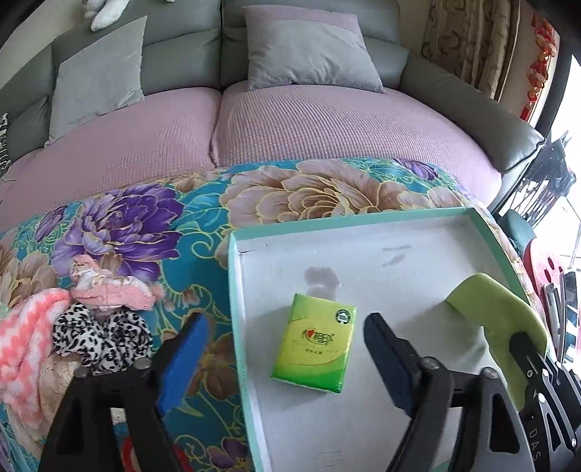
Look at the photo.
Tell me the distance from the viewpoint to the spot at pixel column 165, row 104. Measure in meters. 0.490
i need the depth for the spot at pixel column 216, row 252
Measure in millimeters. 214
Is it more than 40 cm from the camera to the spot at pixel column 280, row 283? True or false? false
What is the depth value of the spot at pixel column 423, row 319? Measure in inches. 6.9
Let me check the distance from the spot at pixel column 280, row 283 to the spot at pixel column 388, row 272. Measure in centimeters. 10.2
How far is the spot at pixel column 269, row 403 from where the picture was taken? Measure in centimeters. 13.5
